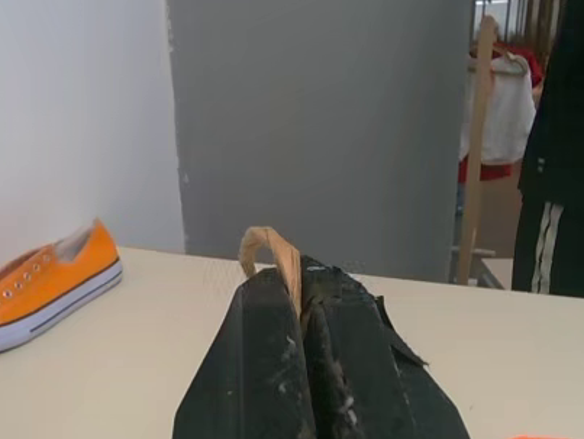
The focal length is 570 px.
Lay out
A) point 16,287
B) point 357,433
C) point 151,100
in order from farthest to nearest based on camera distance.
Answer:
point 151,100, point 16,287, point 357,433

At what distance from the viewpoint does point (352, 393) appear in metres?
0.06

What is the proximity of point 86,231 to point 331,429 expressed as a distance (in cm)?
69.0

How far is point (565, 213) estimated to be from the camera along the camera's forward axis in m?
0.96

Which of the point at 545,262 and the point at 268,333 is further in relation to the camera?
the point at 545,262

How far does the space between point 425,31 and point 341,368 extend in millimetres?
987

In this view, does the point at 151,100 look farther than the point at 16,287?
Yes

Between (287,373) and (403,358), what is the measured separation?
16mm

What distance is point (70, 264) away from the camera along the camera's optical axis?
0.64 m

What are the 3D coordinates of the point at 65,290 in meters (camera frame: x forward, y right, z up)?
(0.619, -0.251, -0.079)

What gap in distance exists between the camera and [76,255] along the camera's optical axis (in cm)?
66.9

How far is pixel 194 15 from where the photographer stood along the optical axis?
3.071 ft

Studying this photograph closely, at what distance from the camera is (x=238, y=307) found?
78mm

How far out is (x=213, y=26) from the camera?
3.084ft

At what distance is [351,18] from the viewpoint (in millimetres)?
935

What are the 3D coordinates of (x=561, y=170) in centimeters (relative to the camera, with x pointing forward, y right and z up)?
(94.9, 43.0, 7.8)

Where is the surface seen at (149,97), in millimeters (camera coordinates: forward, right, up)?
(920, -230, 197)

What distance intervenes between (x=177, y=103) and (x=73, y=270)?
433mm

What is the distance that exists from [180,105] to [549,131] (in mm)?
609

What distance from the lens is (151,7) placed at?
0.90 metres

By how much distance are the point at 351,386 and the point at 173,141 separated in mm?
968

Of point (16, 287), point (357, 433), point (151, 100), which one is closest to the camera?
point (357, 433)
